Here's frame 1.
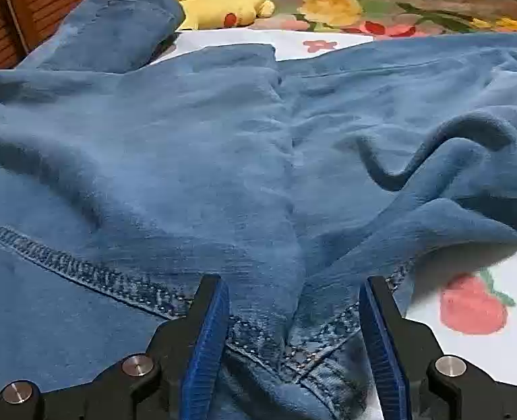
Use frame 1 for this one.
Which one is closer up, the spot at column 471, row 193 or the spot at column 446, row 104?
the spot at column 471, row 193
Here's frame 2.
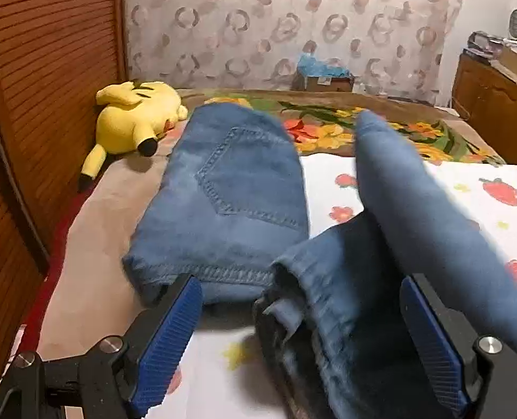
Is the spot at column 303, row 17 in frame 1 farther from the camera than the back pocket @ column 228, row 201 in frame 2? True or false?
true
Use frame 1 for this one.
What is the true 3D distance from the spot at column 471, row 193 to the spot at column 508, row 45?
roughly 22.3cm
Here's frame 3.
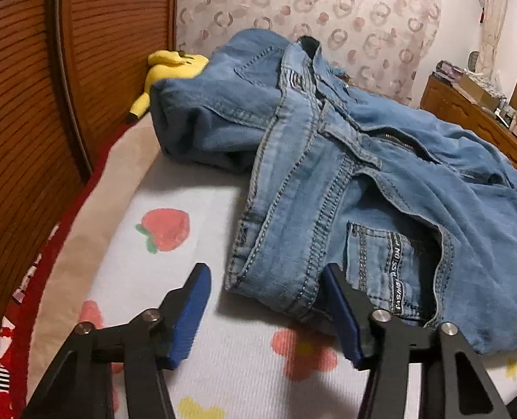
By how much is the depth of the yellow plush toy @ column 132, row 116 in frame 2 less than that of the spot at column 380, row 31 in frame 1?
16.1cm
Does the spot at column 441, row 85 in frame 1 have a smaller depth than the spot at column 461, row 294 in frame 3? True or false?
false
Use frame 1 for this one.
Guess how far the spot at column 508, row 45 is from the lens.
roughly 30.0cm
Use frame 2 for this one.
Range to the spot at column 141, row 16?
roughly 173.0cm
